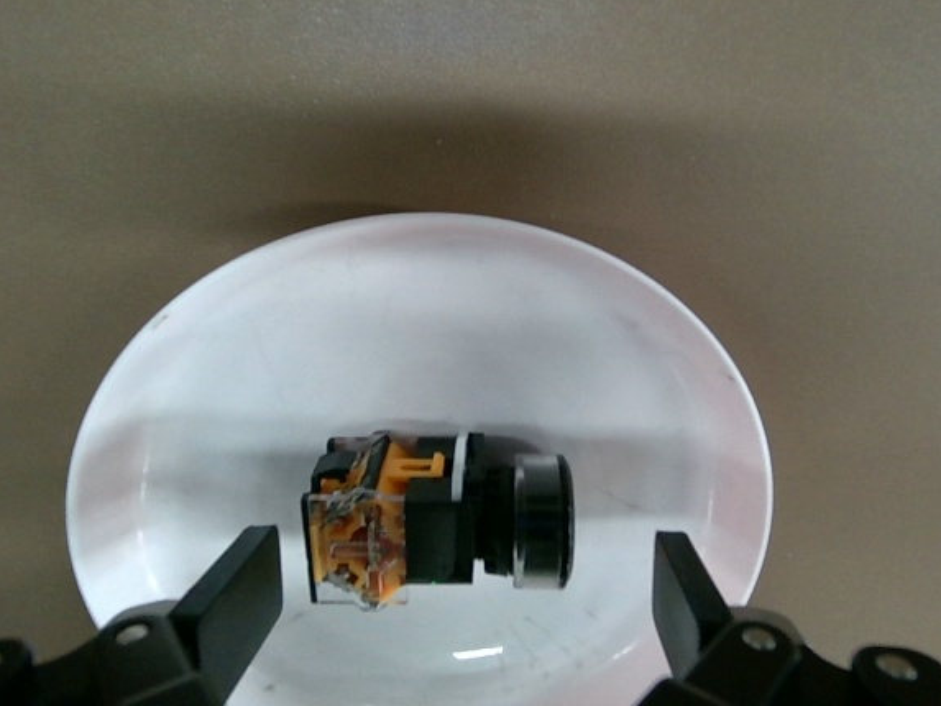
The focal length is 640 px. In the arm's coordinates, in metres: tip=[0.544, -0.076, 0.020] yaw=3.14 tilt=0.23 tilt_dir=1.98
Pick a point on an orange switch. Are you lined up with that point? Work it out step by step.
Orange switch: at (437, 514)
Going straight down, the gripper lands at: (473, 546)
Error right in the picture ≈ -0.008 m
Error up in the picture ≈ 0.015 m
Picture right, in the arm's axes = (cos(yaw), sin(yaw)) = (cos(3.14), sin(3.14)) = (-1.000, 0.002)
Picture up, in the arm's axes = (-sin(yaw), cos(yaw)) = (-0.002, -1.000)
Move = error right × picture right + error up × picture up = -0.008 × (-1.000, 0.002) + 0.015 × (-0.002, -1.000) = (0.008, -0.015) m
Goal = tip + move = (0.544, -0.076) + (0.008, -0.015) = (0.552, -0.091) m
Distance to move = √(0.008² + (-0.015)²) = 0.017 m
Lined up (within 0.02 m)? 0.017 < 0.02, so yes
